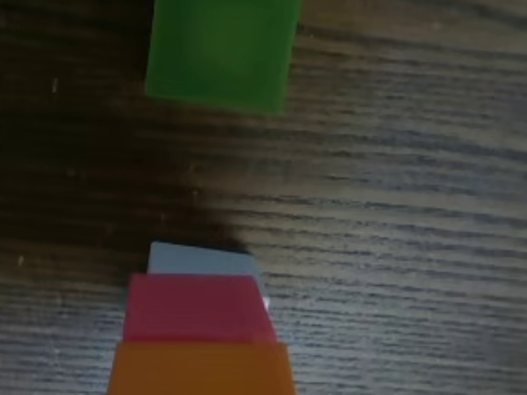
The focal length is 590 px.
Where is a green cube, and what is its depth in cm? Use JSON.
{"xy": [227, 15], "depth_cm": 10.3}
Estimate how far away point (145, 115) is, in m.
0.134
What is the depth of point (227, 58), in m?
0.106
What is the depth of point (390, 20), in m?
0.130
